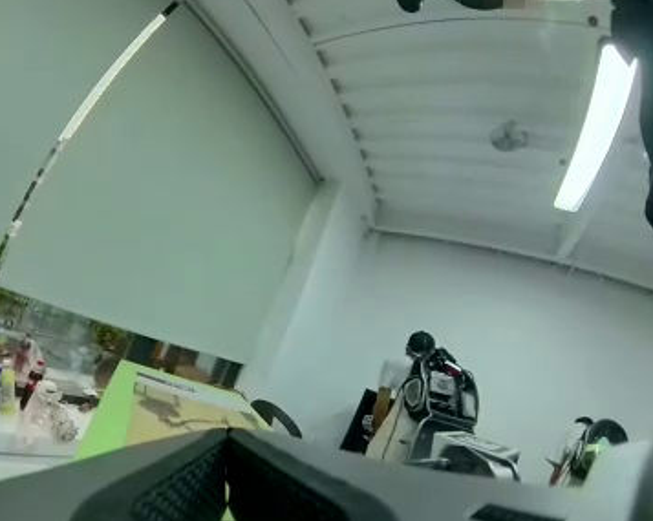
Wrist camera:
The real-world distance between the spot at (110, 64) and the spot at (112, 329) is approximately 4.4 ft.
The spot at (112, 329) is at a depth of 3.8 ft.
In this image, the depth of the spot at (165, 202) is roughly 3.9 ft.
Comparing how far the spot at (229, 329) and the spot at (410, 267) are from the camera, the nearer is the spot at (229, 329).
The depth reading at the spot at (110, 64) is 2.7 ft.
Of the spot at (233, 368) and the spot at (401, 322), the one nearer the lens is the spot at (233, 368).
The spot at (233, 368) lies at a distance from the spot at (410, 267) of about 7.0 ft.
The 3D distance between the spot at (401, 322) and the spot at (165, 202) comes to 8.1 ft.
